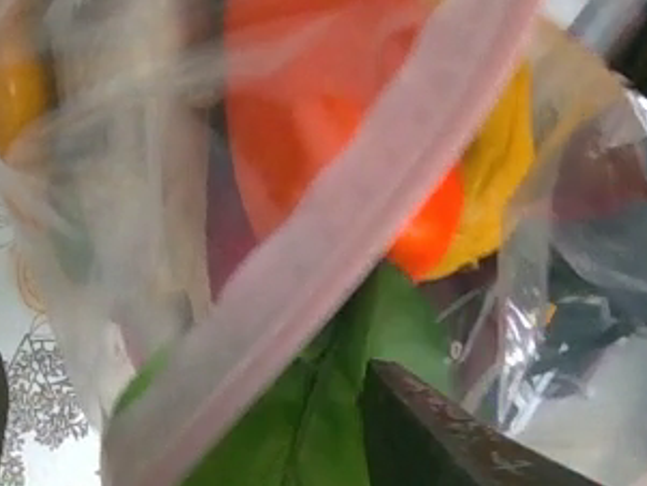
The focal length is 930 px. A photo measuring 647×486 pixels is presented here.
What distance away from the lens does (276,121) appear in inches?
6.43

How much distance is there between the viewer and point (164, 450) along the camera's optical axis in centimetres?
12.6

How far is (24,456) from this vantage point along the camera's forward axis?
345mm

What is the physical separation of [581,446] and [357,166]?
3.56 inches

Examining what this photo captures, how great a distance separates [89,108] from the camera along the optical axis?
0.181m

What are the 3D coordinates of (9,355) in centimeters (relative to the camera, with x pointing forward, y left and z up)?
(34.3, 12.1, -4.3)

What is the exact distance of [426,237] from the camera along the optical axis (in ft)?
0.521

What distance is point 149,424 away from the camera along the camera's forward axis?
129mm

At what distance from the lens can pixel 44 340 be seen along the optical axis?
13.88 inches

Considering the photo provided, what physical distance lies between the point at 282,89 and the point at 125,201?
0.036 meters

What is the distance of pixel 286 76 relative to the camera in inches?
6.59

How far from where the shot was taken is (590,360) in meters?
0.190

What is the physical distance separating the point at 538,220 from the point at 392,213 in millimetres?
76

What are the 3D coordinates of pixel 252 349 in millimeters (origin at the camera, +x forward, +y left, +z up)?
(123, 10, -14)

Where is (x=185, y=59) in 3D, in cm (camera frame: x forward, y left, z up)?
(17.7, 2.7, 3.5)
